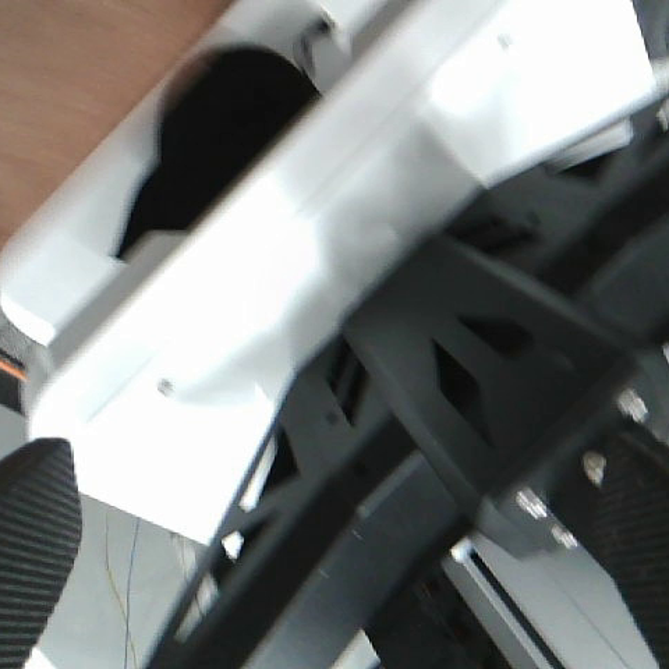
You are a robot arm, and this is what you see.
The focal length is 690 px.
**how far should the hand go to the side and up or down to be in front of the towel at (22, 124)
Tell me briefly.**
I'd say 6.6 centimeters to the left and 5.6 centimeters up.

**How far should the end effector advance along its axis to be level with the towel at (22, 124)? Tell me briefly.**
Approximately 4.9 centimeters.

